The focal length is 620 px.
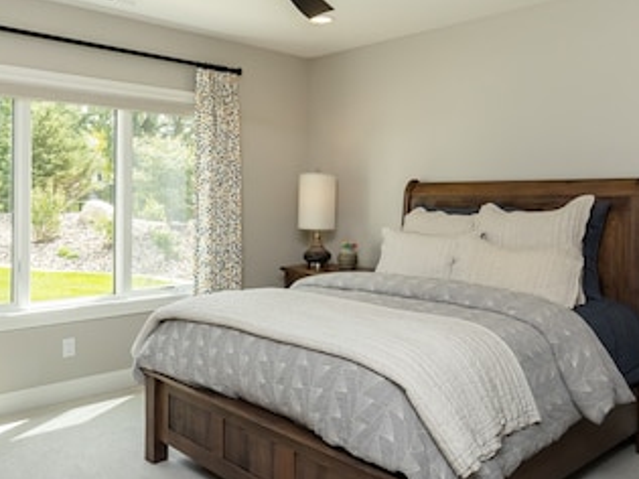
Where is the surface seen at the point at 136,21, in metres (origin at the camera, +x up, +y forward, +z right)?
(1.50, 4.28, -1.27)

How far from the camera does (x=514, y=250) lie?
11.4ft

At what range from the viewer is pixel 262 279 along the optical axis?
17.0 feet

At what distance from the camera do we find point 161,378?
9.91 ft

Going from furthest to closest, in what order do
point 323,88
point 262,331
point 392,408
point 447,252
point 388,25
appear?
point 323,88 → point 388,25 → point 447,252 → point 262,331 → point 392,408

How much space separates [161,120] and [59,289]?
142 centimetres

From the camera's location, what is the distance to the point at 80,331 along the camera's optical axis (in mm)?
4102

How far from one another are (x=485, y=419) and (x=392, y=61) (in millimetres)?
3402

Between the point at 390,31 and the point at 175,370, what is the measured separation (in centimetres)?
300

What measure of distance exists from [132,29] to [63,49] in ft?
1.78

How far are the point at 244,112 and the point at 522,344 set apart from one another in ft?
10.5

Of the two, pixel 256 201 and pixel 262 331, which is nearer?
pixel 262 331

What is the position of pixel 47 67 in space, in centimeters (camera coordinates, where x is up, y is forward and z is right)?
(107, 384, -171)

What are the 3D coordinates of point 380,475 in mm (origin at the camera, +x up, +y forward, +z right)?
(-764, 1998, 191)

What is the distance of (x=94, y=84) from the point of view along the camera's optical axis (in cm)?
405

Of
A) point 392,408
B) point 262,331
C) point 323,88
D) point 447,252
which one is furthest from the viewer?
point 323,88

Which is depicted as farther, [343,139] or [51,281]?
[343,139]

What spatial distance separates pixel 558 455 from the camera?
2.72 meters

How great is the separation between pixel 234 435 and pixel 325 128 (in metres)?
3.30

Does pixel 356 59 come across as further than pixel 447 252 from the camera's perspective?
Yes

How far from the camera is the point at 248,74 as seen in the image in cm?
503

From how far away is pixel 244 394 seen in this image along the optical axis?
251cm

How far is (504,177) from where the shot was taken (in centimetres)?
424
